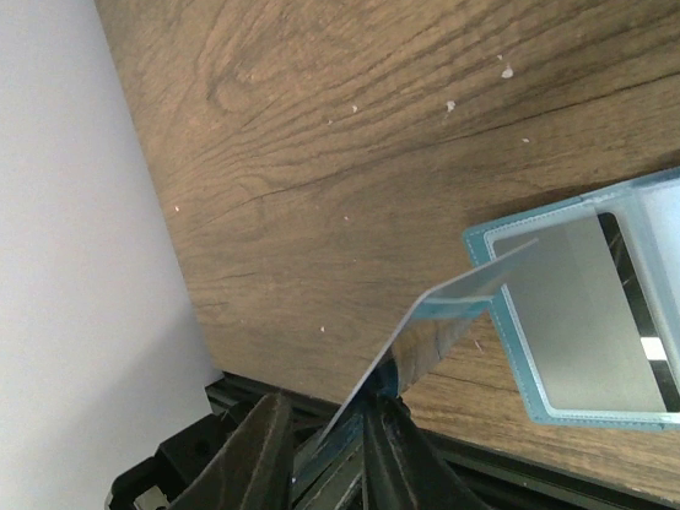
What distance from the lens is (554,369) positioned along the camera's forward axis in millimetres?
227

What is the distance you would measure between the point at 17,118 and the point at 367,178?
0.49 meters

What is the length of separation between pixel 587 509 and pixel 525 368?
84 millimetres

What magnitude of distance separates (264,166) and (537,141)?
0.23 m

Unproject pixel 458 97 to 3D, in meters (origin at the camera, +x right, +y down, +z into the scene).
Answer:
(0.057, -0.076, 0.233)

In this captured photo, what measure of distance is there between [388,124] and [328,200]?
0.08 metres

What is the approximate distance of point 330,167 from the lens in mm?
320

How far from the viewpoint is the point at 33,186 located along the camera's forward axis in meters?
0.56

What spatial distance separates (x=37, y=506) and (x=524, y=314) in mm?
595

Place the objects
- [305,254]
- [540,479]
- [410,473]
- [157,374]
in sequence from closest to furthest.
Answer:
[410,473] < [540,479] < [305,254] < [157,374]

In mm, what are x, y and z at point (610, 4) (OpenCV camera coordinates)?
(98, -91, 175)

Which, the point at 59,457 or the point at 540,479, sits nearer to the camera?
the point at 540,479

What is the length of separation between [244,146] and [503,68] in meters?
0.24

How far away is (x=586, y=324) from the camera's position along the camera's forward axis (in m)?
0.21

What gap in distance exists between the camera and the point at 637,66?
0.574 feet

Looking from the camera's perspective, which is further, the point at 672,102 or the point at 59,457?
the point at 59,457

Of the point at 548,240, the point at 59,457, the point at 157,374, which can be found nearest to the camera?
the point at 548,240

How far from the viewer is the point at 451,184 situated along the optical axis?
0.828 feet

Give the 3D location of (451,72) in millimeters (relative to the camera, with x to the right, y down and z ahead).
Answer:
(53, -88, 232)

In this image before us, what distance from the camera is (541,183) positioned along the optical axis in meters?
0.21

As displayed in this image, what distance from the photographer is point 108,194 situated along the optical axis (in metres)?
0.61

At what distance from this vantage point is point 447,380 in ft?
0.98

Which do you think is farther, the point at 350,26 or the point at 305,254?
the point at 305,254
